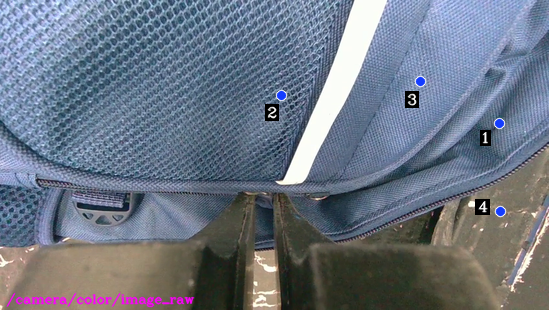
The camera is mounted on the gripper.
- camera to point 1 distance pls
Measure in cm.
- Around 13.9cm.
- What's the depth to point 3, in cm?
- Around 11.5cm.
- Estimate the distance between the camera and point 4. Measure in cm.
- Around 21.8cm.
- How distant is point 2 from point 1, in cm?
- Around 11.8cm.
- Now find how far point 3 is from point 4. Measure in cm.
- Around 17.5cm.
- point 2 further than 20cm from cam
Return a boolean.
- False
